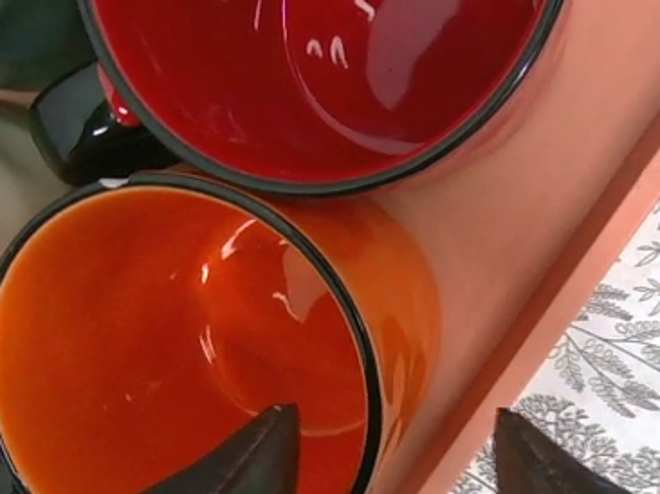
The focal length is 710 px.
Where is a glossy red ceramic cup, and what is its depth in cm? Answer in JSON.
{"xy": [318, 47], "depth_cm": 19.8}
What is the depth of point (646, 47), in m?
0.184
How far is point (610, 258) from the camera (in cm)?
18.3
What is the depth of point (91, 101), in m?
0.141
